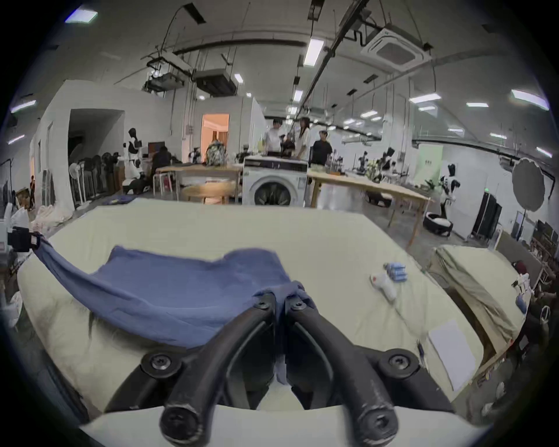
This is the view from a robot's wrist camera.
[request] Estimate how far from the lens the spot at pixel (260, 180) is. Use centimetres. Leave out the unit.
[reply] 149
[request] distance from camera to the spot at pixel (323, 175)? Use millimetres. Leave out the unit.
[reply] 1645
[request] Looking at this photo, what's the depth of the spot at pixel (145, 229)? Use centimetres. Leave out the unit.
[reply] 62
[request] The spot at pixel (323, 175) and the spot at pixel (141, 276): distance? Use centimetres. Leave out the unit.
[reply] 169
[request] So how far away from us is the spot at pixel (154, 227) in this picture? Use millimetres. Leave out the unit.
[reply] 654
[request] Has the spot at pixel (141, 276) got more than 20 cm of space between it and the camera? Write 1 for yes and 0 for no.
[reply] 1
